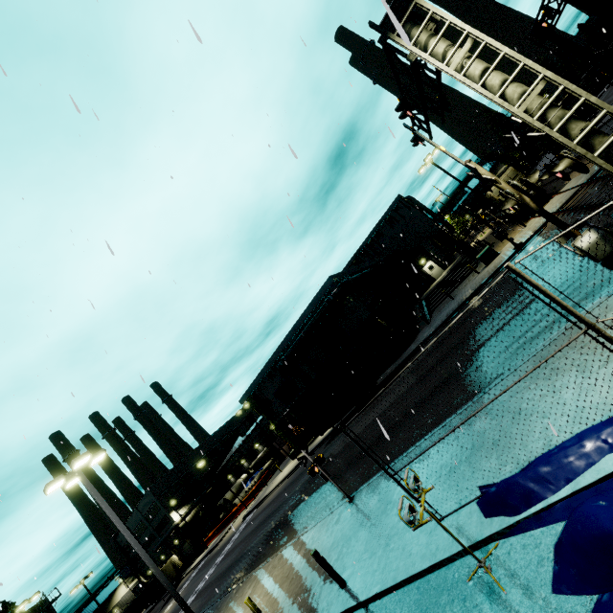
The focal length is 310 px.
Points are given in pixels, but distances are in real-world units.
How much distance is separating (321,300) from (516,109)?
27.6 m

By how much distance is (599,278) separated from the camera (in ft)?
32.4

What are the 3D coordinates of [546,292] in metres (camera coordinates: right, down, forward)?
(4.19, -0.24, 5.35)

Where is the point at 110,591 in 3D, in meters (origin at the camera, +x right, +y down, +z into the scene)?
(-50.33, 73.21, 78.75)

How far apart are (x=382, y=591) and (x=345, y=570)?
2472 mm

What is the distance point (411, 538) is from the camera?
762cm

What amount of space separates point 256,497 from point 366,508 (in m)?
44.0

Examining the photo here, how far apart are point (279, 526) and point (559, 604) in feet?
70.5

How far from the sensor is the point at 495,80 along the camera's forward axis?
6965mm

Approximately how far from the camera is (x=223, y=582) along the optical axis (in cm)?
2316

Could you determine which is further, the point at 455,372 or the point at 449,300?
the point at 449,300

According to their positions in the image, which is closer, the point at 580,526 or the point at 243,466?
the point at 580,526

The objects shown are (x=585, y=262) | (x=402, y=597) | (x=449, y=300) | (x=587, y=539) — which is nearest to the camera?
(x=587, y=539)

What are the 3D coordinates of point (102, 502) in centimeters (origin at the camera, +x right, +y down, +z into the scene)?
(-904, 870, 1361)

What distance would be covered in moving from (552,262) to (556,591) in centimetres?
1448

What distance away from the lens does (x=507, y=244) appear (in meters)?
26.2

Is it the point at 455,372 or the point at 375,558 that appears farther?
the point at 455,372

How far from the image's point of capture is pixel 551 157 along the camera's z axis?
167 ft

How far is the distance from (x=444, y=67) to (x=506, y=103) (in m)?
1.63

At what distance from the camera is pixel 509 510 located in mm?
5719

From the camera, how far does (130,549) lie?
2586 inches

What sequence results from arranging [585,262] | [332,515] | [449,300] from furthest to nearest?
[449,300], [332,515], [585,262]

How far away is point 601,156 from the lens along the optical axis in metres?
6.58
